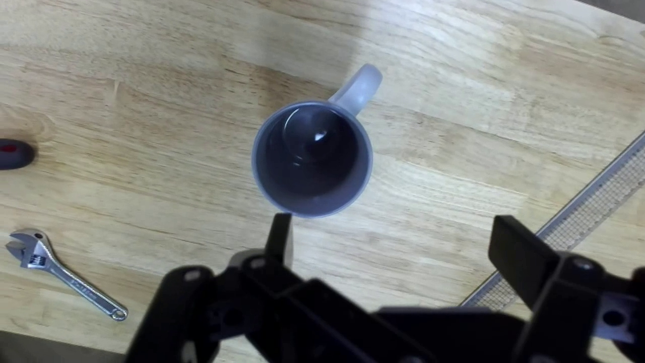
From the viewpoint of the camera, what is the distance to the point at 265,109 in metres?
0.37

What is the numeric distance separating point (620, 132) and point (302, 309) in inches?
17.57

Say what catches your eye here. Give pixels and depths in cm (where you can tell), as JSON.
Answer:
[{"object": "red-and-black screwdriver", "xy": [15, 155], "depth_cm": 35.1}, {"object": "clear ruler", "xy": [579, 224]}, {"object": "adjustable wrench", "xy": [75, 283], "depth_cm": 41.7}, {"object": "mug", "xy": [313, 188], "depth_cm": 32.1}]

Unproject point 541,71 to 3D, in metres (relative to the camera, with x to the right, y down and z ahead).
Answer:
(0.216, -0.112, 0.368)

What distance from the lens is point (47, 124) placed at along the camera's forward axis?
0.37 m

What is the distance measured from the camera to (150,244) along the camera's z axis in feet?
1.35

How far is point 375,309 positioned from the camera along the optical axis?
0.45 meters

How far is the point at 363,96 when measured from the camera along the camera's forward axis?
26.9cm

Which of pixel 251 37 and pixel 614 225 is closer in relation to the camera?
pixel 251 37

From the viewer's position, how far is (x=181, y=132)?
0.38m

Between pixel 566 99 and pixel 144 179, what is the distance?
0.44m

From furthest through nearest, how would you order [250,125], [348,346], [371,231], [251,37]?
1. [371,231]
2. [250,125]
3. [251,37]
4. [348,346]

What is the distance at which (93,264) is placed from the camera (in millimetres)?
418

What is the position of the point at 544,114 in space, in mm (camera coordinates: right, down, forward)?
(227, -71, 382)

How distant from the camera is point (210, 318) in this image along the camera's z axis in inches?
4.25

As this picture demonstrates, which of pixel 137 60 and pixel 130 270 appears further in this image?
pixel 130 270

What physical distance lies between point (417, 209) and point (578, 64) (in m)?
0.21

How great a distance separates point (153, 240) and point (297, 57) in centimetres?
25.3
